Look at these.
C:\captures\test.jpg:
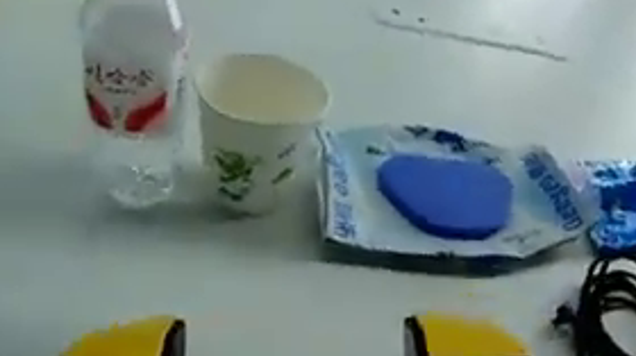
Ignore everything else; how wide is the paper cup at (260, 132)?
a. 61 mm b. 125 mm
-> a
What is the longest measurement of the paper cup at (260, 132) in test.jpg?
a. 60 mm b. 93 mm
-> b
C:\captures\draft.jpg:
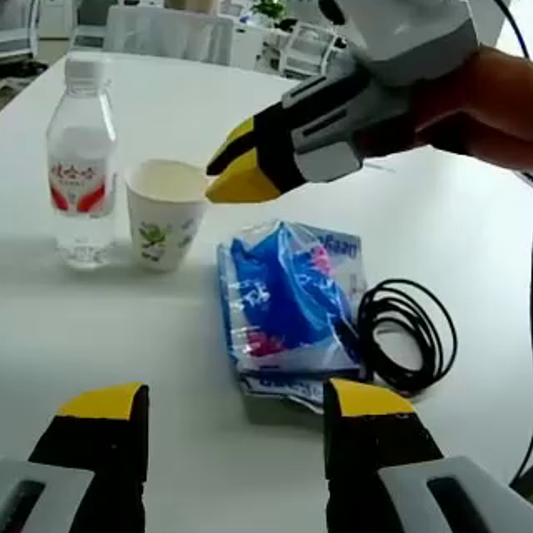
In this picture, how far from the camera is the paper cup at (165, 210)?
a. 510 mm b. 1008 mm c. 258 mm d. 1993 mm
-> c
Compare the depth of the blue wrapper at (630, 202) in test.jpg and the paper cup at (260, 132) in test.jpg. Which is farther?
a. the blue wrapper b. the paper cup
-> a
